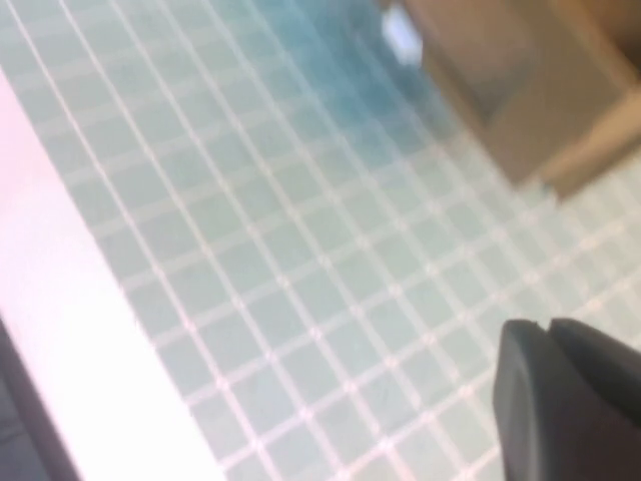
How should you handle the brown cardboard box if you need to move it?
Grip it gently by an edge so the cardboard doesn't get crushed.

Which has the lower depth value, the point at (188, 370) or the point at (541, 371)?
It's the point at (541, 371).

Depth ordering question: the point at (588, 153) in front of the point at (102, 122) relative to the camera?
yes

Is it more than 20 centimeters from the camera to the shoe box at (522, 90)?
yes

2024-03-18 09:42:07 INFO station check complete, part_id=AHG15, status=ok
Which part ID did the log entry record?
The log entry recorded part ID AHG15.

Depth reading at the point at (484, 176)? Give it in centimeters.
54.5 centimeters or so.

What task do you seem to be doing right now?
Unclear from this blurry view

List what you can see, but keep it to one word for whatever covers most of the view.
Tiles

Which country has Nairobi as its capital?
Kenya

